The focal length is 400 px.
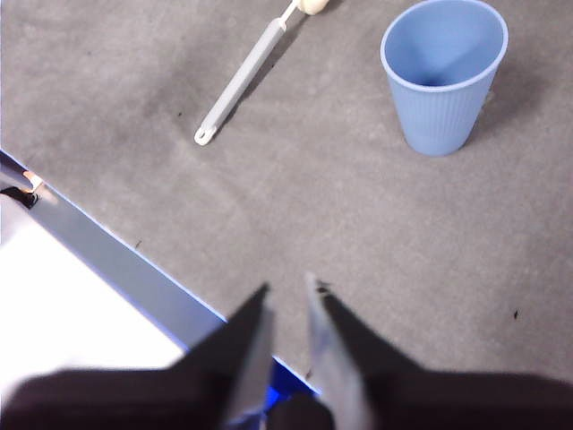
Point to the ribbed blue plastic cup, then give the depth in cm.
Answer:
[444, 73], 33.6 cm

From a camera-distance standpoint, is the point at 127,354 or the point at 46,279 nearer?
the point at 127,354

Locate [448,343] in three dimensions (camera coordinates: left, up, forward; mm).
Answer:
(-117, -98, 307)

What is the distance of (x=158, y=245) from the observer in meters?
0.411

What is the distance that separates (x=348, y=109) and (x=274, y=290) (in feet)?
0.642

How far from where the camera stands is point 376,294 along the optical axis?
33.5 cm

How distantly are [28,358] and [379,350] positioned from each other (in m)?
0.439

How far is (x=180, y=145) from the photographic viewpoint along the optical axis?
45.3 cm

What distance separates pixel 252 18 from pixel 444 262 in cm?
36.9

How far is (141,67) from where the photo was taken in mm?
519

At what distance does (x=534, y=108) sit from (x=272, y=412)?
0.340 m

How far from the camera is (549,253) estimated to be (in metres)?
0.311

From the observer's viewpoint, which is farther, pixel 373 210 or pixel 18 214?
pixel 18 214

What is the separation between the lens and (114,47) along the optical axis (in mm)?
549

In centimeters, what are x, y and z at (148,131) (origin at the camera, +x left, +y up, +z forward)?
(17.0, 9.7, 47.4)

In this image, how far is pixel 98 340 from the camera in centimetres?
39.1

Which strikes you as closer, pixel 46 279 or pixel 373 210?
pixel 373 210

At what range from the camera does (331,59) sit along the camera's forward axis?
440 mm
